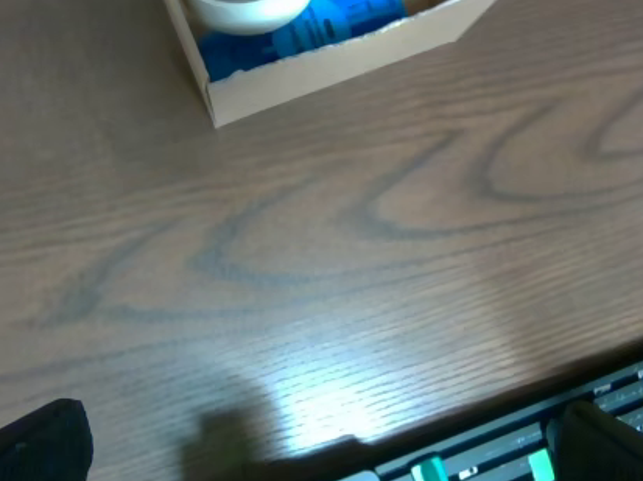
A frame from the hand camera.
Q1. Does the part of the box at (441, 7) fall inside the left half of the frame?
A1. no

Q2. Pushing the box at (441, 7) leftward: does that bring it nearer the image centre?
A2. yes

